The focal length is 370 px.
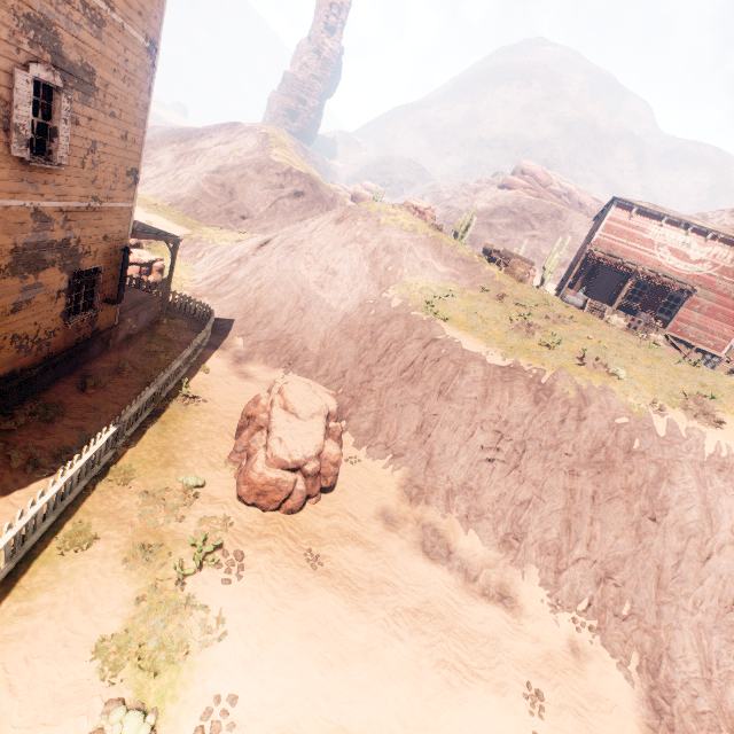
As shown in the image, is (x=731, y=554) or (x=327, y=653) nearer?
(x=327, y=653)

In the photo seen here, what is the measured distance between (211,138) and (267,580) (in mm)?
68476

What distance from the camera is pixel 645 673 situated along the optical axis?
8773mm

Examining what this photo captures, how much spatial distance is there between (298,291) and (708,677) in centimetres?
1871

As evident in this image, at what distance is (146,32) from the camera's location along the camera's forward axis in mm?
9078

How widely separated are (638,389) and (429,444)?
7.80 meters

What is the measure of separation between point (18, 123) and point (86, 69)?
87.3 inches

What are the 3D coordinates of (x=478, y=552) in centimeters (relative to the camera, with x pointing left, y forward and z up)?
(-324, 1063, -537)

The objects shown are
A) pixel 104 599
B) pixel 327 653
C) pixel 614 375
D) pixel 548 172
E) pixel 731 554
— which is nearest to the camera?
pixel 104 599

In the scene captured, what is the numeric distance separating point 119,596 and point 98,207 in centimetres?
913

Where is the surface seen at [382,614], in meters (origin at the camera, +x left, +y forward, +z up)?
(-0.33, 7.92, -5.33)

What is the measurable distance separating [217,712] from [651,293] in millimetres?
29236

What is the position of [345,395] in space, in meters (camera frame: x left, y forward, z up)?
(0.84, 14.53, -1.11)

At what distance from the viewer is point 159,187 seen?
4428 centimetres

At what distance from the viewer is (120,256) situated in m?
11.4

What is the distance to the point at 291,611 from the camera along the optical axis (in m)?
7.22

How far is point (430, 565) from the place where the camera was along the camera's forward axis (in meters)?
9.65

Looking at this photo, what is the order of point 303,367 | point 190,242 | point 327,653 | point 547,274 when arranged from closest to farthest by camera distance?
point 327,653, point 303,367, point 190,242, point 547,274

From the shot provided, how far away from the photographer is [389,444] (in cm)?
1309

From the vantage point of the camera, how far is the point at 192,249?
1032 inches

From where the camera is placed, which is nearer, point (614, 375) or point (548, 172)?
point (614, 375)

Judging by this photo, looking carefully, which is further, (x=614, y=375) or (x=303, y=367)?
(x=303, y=367)

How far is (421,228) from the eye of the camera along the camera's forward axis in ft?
71.5
